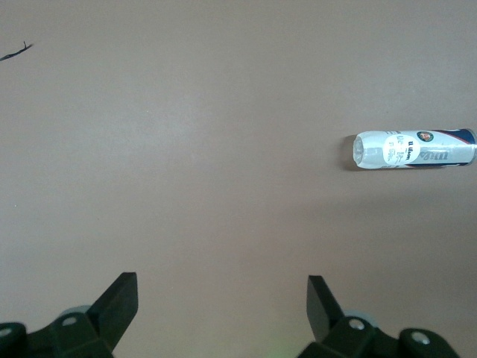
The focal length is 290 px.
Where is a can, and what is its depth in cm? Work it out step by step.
Pixel: (378, 149)
Opposite edges: (414, 131), (415, 167)
Apparent size = sqrt((415 - 414)^2 + (167 - 131)^2) = 36 px
Actual size ≈ 7.1 cm
Distance = focal length * actual size / apparent size = 290 * 7.1 / 36 = 57.2 cm
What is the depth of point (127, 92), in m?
0.624
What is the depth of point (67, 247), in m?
0.676
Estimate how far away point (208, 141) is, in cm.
63.0
